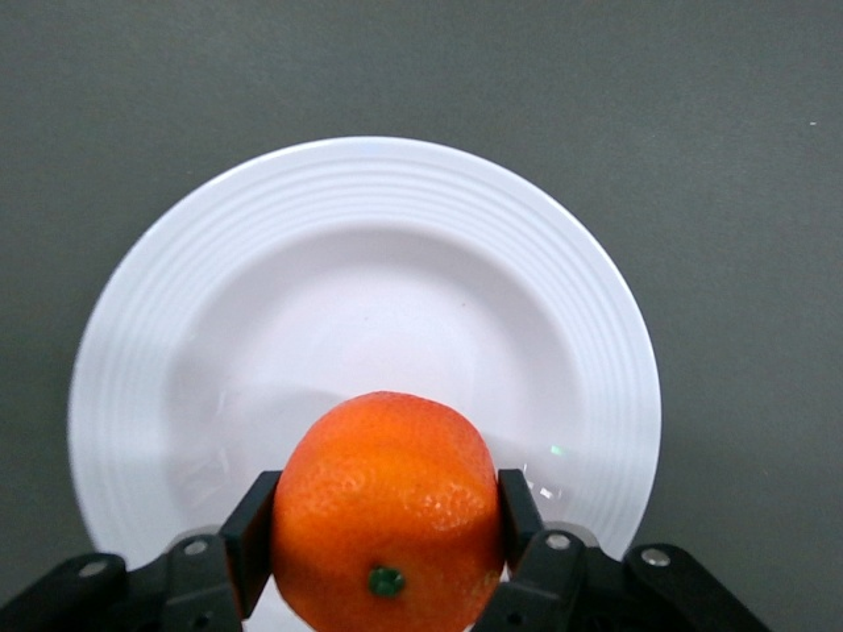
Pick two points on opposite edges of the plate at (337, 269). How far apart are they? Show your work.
Physical size ≈ 21.5 cm
Opposite edges: (77, 355), (649, 344)
Size in the image = √((649 - 77)² + (355 - 344)²) = 572 px
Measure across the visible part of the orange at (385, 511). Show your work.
Physical size ≈ 5.8 cm
Opposite edges: (273, 511), (498, 511)
Size in the image = 498 - 273 = 225 px
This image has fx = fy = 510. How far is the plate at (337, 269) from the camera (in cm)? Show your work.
Depth = focal length × physical size / size in the image = 510 × 21.5 / 572 = 19.2 cm
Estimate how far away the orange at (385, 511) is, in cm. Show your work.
Depth = focal length × physical size / size in the image = 510 × 5.8 / 225 = 13.1 cm
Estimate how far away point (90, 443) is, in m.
0.185
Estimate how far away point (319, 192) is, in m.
0.184
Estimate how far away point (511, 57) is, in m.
0.211
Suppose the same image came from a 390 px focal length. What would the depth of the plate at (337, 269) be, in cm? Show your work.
Depth = focal length × physical size / size in the image = 390 × 21.5 / 572 = 14.7 cm
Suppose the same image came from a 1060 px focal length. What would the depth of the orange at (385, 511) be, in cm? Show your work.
Depth = focal length × physical size / size in the image = 1060 × 5.8 / 225 = 27.3 cm
